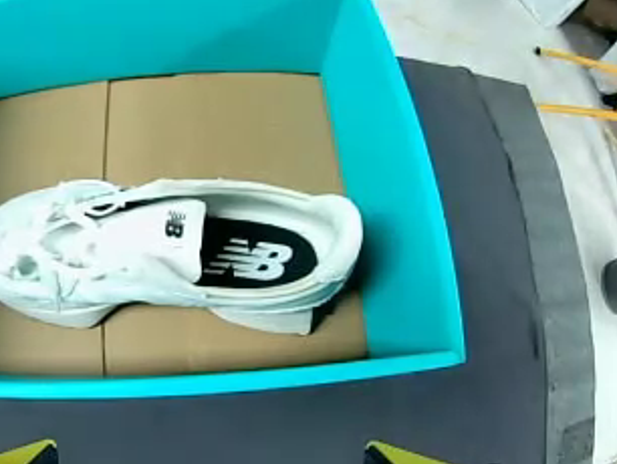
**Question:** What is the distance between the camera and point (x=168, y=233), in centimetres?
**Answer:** 23.1

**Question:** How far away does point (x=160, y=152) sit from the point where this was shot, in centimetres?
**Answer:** 35.3

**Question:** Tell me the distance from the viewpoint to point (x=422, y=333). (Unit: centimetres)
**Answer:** 24.7

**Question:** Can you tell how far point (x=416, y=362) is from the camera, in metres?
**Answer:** 0.205

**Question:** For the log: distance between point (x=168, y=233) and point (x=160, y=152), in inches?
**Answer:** 5.9

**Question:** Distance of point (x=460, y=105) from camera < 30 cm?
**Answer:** No.

